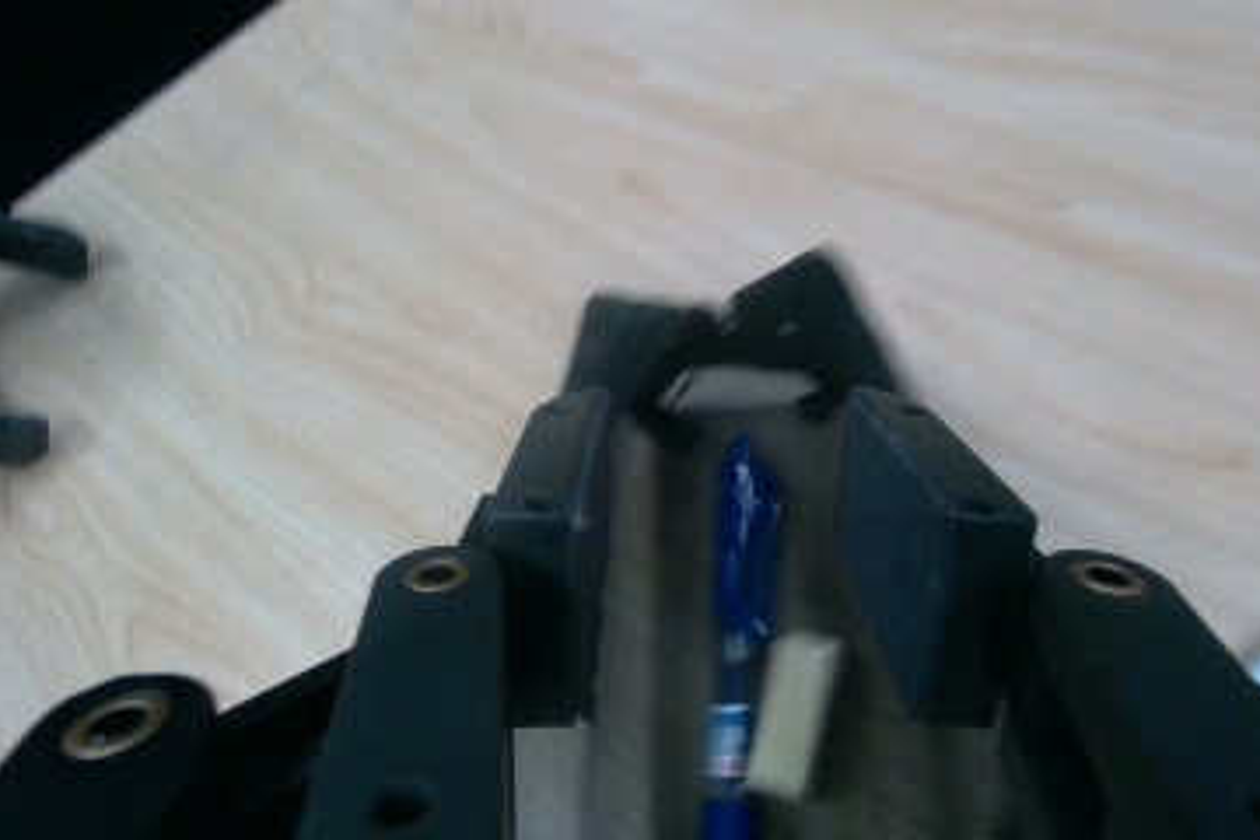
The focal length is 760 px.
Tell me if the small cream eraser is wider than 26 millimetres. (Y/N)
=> N
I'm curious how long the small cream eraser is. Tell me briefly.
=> 38 millimetres, roughly.
